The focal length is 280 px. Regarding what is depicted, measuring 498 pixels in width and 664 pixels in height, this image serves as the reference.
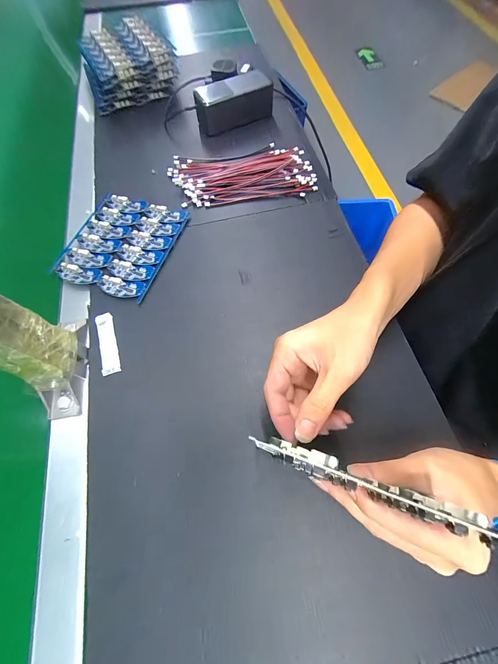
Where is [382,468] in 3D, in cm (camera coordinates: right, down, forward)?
(9.9, 10.2, 20.5)

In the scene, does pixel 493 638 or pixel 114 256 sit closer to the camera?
pixel 493 638

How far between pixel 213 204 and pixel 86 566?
1.456 ft

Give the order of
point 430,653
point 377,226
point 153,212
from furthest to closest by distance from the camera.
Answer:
point 377,226, point 153,212, point 430,653

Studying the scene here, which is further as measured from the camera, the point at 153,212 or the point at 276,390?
the point at 153,212

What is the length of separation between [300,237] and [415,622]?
41.0 centimetres

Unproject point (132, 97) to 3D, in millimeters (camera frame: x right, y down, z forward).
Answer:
(-208, -420, 493)

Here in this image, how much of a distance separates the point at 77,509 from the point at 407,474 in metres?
0.296

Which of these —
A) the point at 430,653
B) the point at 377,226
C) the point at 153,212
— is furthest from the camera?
the point at 377,226

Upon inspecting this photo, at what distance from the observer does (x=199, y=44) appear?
595 mm

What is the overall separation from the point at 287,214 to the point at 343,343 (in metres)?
0.263

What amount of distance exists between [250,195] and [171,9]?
66.4cm

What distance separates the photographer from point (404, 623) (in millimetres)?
223

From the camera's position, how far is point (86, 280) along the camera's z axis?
35.9cm

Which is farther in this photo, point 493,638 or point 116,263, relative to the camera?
point 116,263

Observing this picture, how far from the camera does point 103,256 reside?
37.2 cm

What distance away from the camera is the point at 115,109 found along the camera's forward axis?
50.9 cm

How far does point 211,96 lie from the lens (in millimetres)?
433

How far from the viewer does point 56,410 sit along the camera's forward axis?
0.294m

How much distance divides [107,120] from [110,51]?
102 millimetres

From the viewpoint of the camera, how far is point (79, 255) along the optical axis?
37.0 centimetres

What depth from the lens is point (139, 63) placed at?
0.452 m

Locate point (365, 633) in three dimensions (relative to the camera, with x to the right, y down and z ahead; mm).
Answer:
(94, 242, 221)
